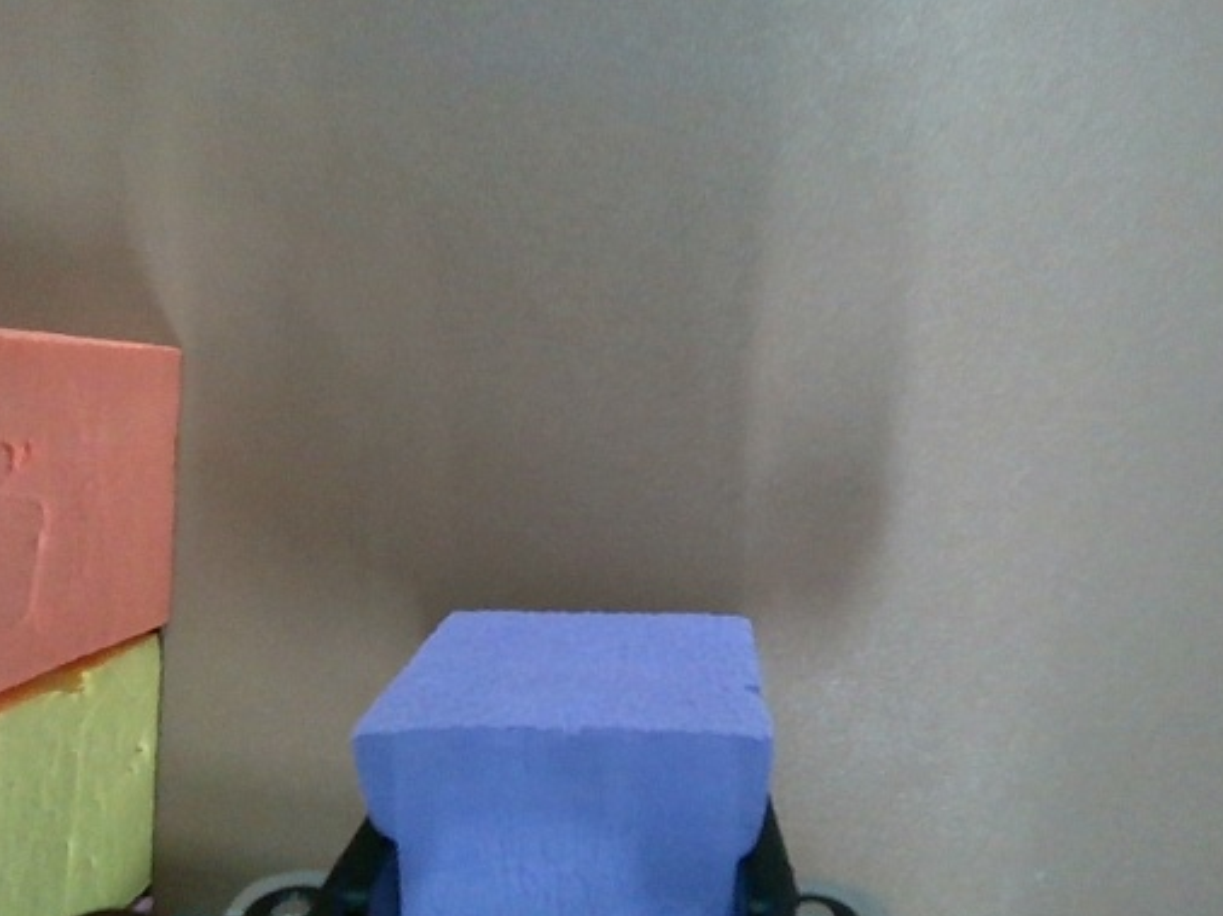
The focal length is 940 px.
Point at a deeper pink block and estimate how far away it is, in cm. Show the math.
Pixel: (13, 450)
Endpoints: (2, 690), (18, 333)
Size in pixels = √((18 - 2)² + (690 - 333)²) = 357 px
Real size ≈ 6.1 cm
Distance = focal length · real size / size in pixels = 940 · 6.1 / 357 = 16.1 cm
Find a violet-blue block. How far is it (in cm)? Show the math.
Pixel: (566, 767)
Endpoints: (397, 845), (752, 845)
Size in pixels = 752 - 397 = 355 px
Real size ≈ 5.1 cm
Distance = focal length · real size / size in pixels = 940 · 5.1 / 355 = 13.5 cm
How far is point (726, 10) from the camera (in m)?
0.18
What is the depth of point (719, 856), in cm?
13.1
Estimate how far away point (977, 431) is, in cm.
18.5
